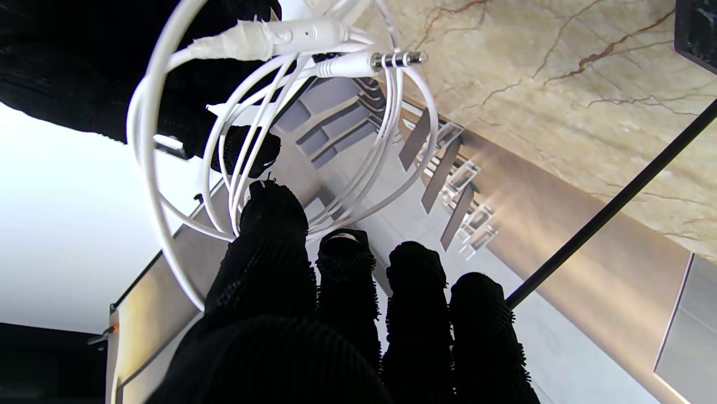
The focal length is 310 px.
[request] Please compare the surface at (609, 239) and the surface at (126, 238) and say which is nearer to the camera.
[1] the surface at (609, 239)
[2] the surface at (126, 238)
[reply] 1
[request] Looking at this photo, what's the depth of the surface at (37, 336)?
[1] 175.6 cm
[2] 273.5 cm
[3] 425.8 cm
[4] 112.8 cm
[reply] 4
[request] How far is the surface at (703, 323) from me, looking through this camera?
[1] 45.9 cm
[2] 14.4 cm
[3] 21.2 cm
[4] 31.2 cm
[reply] 4
[request] What depth would a depth sensor at the camera report for the surface at (168, 347)?
[1] 46.5 cm
[2] 82.3 cm
[3] 145.7 cm
[reply] 2
[request] How far back from the lens is the surface at (94, 384)?
[1] 56.8 cm
[2] 113.2 cm
[reply] 2
[request] Tell me the distance from the viewpoint to the surface at (171, 279).
[1] 254.2 cm
[2] 95.7 cm
[3] 155.9 cm
[reply] 2
